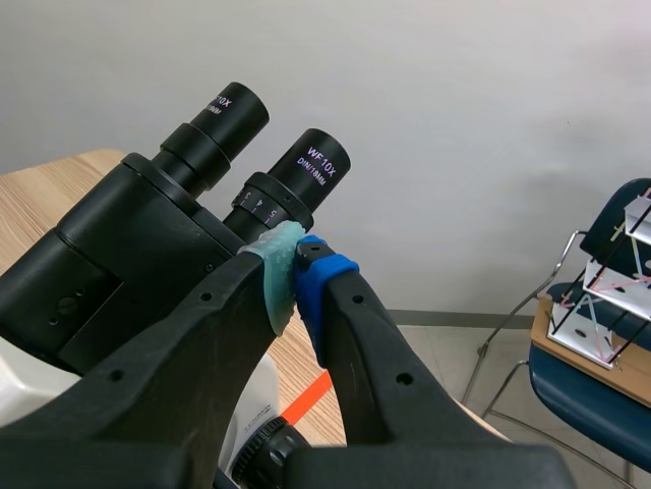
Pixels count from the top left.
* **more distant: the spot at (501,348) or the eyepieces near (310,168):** spot at (501,348)
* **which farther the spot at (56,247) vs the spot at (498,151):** spot at (498,151)
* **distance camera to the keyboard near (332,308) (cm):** can't see any keyboard
